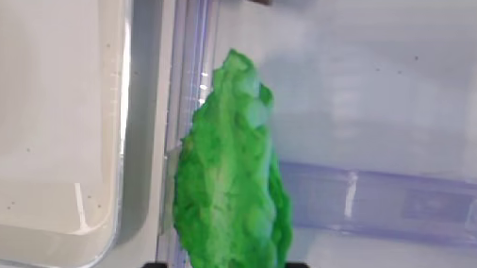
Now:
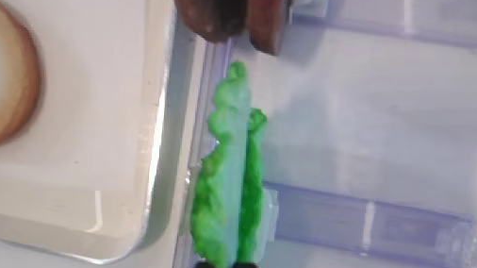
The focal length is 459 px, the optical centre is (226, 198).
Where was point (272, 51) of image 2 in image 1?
[265, 0]
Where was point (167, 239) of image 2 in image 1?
[147, 232]
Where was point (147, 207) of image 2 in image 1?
[121, 201]
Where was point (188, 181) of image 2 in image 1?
[166, 164]
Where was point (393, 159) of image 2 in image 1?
[415, 123]
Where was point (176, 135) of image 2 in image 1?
[148, 109]
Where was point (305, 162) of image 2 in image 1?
[309, 133]
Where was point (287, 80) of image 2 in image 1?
[281, 31]
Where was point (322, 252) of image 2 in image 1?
[333, 237]
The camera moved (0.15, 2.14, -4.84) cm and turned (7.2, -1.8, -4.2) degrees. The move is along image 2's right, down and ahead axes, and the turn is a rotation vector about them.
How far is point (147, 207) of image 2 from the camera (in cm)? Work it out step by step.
In image 1: (121, 201)
Lens distortion: small
With the camera's turn undone = (121, 201) rotated by (-7.2, 1.8, 4.2) degrees = (133, 252)
Parallax in y = 252 - 207 = 45 px
Pixels from centre = 252 - 198 = 54 px
Depth = (focal length * move down - pixels from centre * move ahead) / parallax = (459 * 2.14 - 54 * (-4.84)) / 45 = (982.26 - (-261.36)) / 45 = 1243.62 / 45 = 27.6 cm
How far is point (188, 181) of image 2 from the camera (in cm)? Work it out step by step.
In image 1: (166, 164)
Lens distortion: small
With the camera's turn undone = (166, 164) rotated by (-7.2, 1.8, 4.2) degrees = (181, 218)
Parallax in y = 218 - 181 = 37 px
Pixels from centre = 218 - 198 = 20 px
Depth = (focal length * move down - pixels from centre * move ahead) / parallax = (459 * 2.14 - 20 * (-4.84)) / 37 = (982.26 - (-96.8)) / 37 = 1079.06 / 37 = 29.2 cm
